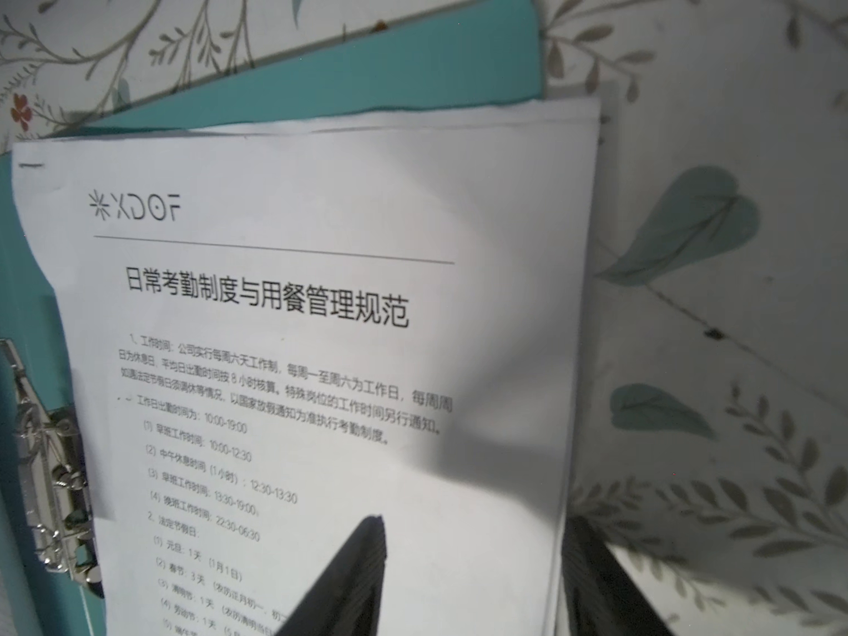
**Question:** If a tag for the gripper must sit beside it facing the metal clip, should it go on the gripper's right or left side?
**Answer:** Left.

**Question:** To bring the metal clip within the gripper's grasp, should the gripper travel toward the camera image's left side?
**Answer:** Yes.

